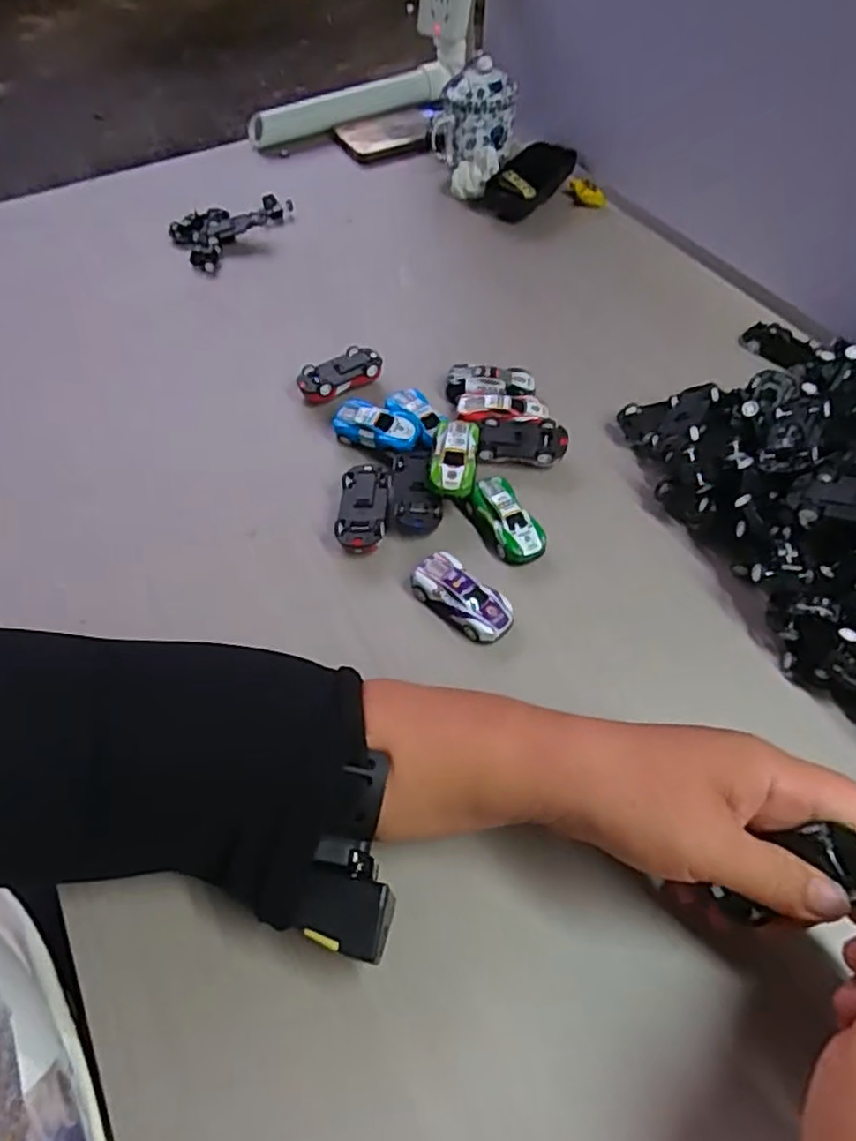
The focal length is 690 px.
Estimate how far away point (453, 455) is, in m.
0.44
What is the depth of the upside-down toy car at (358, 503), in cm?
44.7
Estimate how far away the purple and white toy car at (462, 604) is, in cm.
40.5
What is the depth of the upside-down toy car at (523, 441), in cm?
47.3
